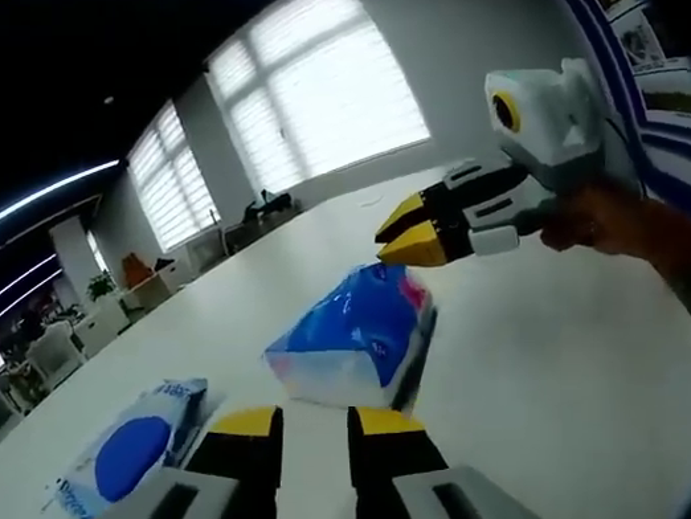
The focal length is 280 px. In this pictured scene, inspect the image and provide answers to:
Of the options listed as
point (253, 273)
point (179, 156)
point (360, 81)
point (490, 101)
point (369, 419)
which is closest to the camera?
point (369, 419)

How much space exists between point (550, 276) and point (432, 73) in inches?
82.11

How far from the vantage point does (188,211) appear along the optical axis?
3362 millimetres

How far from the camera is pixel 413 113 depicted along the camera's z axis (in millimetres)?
1939

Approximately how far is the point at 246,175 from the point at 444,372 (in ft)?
9.76

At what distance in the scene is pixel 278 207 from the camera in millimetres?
2336

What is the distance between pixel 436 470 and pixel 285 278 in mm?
501

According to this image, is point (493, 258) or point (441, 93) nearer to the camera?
point (493, 258)

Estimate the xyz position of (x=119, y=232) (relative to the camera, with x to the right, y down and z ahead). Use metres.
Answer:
(-4.517, -0.639, 4.297)

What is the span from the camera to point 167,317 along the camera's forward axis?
62.6 centimetres

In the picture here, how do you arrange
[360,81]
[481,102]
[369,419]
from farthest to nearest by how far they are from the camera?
1. [360,81]
2. [481,102]
3. [369,419]

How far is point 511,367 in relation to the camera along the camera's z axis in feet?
0.53

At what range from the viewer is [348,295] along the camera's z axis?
201 millimetres

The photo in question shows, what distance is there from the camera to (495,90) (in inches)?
5.16

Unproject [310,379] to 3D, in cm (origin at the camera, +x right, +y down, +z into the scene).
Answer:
(-2.5, 8.8, 19.2)

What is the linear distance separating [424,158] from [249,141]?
5.797 feet

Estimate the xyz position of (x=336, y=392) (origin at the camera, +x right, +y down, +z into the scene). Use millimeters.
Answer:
(-5, 94, 183)

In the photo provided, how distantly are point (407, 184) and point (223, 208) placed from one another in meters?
2.58

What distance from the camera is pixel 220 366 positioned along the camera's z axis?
0.30 m

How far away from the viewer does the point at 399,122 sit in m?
2.02

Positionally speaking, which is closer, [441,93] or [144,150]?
[441,93]

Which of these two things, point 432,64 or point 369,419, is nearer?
point 369,419

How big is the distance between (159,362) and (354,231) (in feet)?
1.73
